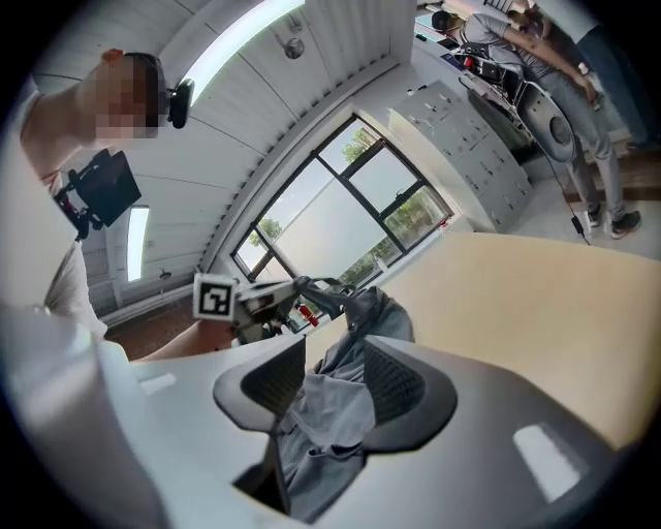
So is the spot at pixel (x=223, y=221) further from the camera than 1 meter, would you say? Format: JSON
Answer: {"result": true}
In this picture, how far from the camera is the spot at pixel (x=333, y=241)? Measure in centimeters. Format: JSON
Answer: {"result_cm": 241.3}
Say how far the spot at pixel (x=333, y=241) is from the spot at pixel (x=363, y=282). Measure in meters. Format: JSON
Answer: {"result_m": 0.807}
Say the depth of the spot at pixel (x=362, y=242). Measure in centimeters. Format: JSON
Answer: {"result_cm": 231.6}
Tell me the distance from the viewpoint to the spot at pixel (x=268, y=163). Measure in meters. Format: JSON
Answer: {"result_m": 1.931}
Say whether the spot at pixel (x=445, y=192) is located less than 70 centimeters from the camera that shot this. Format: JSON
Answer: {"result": false}
